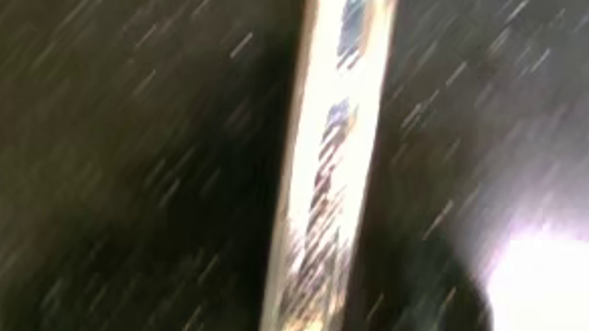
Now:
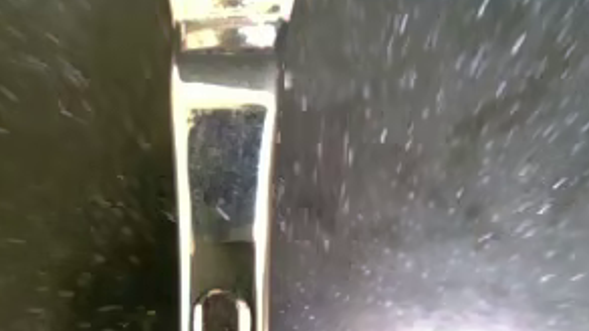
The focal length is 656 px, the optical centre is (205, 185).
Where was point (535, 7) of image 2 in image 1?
out of view
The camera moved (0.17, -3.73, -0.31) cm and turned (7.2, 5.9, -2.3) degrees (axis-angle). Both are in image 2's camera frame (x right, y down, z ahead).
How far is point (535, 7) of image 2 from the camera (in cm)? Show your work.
Match in image 1: out of view, so can't triangulate
Depth ≈ 12.1 cm
